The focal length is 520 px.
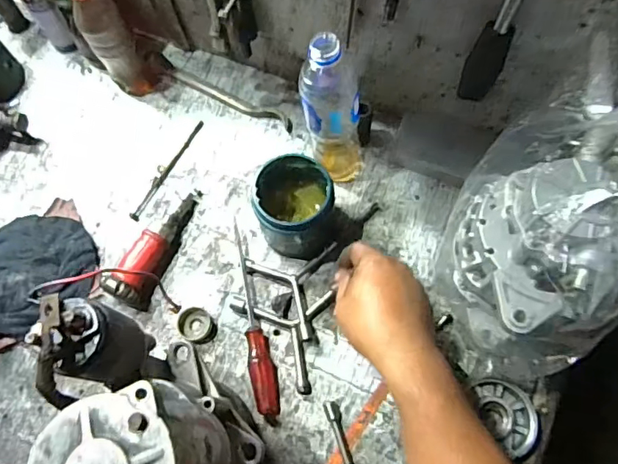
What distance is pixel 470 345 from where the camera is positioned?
56.0 centimetres

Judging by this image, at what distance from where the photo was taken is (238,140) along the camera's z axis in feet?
2.276

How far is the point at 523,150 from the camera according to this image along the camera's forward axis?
45.0cm

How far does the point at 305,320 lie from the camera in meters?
0.591

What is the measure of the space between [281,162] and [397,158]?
170mm

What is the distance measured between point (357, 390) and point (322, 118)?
29.9 cm

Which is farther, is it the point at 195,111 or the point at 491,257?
the point at 195,111

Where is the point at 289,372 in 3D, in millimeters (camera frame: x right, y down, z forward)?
(-22, 158, 585)

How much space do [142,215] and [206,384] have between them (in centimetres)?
28.1

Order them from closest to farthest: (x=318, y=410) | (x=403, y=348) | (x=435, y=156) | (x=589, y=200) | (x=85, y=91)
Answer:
1. (x=589, y=200)
2. (x=403, y=348)
3. (x=318, y=410)
4. (x=435, y=156)
5. (x=85, y=91)

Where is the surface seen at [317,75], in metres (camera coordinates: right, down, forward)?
(0.008, -0.156, 0.510)

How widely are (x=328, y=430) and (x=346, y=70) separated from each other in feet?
1.246

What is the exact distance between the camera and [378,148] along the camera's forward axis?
2.203ft

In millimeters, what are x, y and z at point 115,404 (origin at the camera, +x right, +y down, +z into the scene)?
(-102, 90, 271)

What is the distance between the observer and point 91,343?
0.347 metres

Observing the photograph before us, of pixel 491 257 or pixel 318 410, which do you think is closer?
pixel 491 257

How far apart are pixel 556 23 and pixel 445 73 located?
0.137 m

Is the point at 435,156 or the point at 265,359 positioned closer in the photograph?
the point at 265,359

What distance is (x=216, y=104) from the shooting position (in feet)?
2.355

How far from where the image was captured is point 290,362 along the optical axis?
1.928ft

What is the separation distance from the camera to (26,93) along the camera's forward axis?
73.7 centimetres

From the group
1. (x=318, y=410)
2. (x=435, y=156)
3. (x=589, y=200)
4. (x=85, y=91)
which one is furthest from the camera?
(x=85, y=91)

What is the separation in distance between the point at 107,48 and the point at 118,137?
0.121 meters
